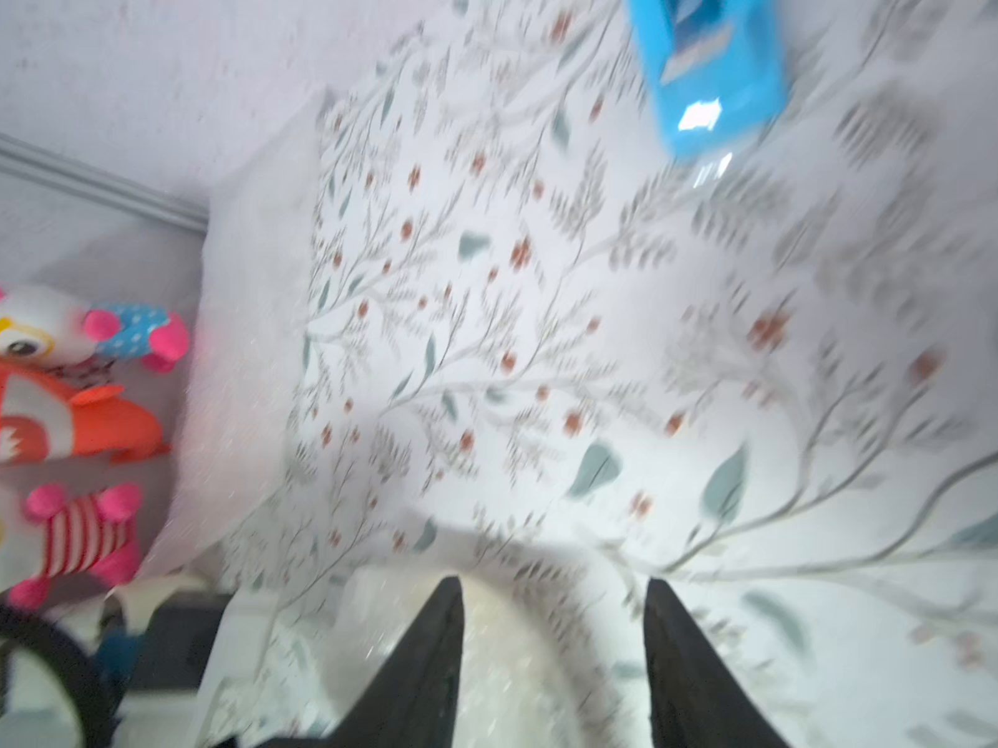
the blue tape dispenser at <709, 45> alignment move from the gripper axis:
right: 5.5 cm; up: 11.8 cm
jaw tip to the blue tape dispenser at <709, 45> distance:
17.8 cm
